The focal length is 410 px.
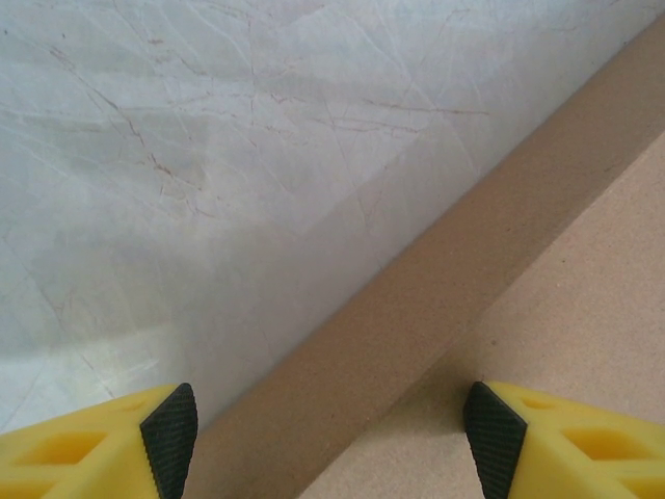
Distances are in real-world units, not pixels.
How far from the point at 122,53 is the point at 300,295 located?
0.08 metres

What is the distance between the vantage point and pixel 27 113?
89mm

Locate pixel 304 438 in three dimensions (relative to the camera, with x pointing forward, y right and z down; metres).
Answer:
(0.087, -0.005, 0.040)

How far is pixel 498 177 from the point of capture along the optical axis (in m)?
0.13

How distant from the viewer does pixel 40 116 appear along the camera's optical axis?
0.09 meters

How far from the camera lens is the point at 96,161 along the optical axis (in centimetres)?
9.6

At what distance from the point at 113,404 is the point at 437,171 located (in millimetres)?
111

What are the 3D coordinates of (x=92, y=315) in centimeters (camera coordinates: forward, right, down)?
(10.3, -5.9, 1.6)

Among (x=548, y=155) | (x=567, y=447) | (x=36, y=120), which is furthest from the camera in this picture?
(x=548, y=155)

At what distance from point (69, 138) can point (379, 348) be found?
87 millimetres

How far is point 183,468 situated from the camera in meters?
0.09

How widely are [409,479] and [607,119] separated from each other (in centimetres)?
11.0

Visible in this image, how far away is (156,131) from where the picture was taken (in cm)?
9.9

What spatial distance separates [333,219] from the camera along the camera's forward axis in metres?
0.12

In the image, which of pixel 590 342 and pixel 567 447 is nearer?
pixel 567 447

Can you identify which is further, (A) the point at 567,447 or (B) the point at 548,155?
(B) the point at 548,155

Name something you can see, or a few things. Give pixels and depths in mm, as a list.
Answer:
- raised cardboard wall [436, 291]: 101 mm

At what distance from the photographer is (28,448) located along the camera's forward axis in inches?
2.49
